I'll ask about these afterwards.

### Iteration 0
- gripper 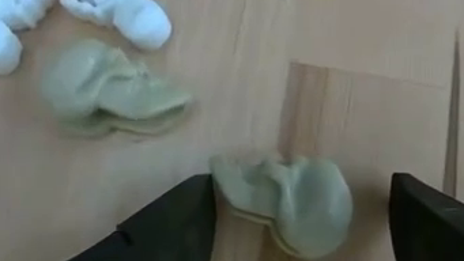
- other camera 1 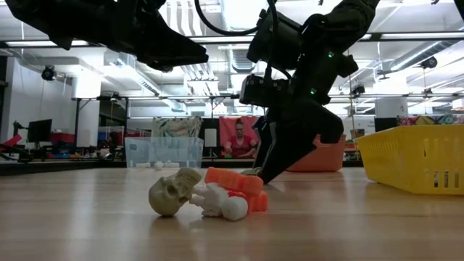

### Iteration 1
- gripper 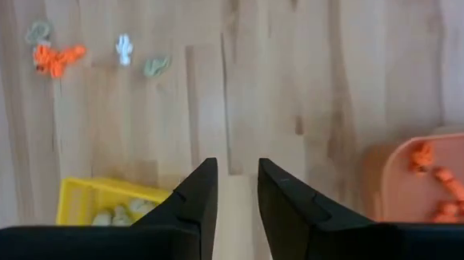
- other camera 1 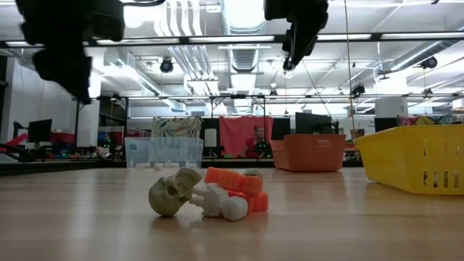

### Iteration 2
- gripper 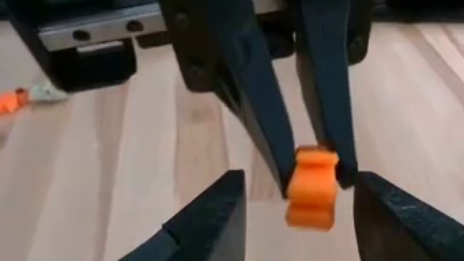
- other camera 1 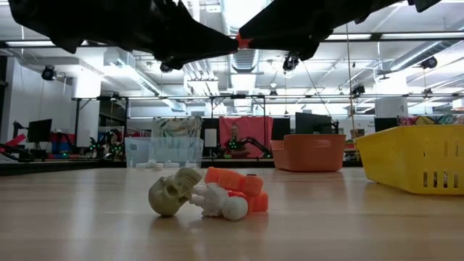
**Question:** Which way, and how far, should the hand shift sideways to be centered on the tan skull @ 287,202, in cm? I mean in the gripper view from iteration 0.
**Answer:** left 0.6 centimeters

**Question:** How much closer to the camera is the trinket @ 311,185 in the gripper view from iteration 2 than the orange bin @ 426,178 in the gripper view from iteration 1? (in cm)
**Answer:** 16.1 centimeters

